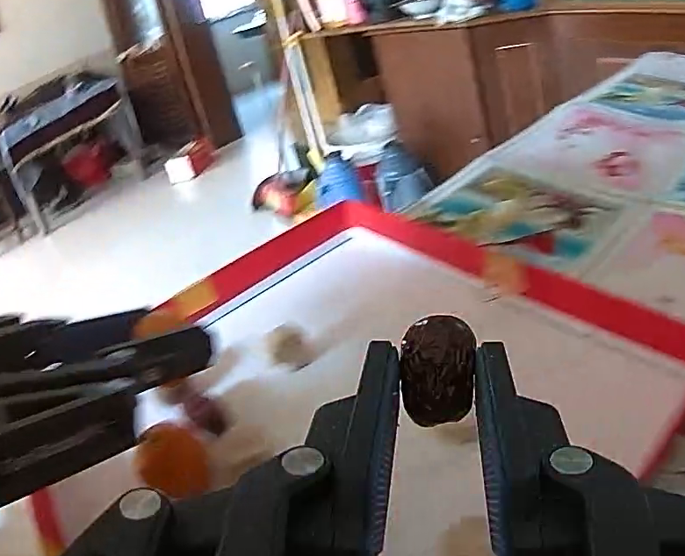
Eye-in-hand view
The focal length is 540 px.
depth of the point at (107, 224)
2.9 m
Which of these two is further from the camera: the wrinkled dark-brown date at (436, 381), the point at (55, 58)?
the point at (55, 58)
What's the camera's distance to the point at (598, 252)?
0.3 m
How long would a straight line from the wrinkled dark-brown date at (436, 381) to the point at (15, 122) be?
3.7 m
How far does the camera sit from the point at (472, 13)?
1.3 m
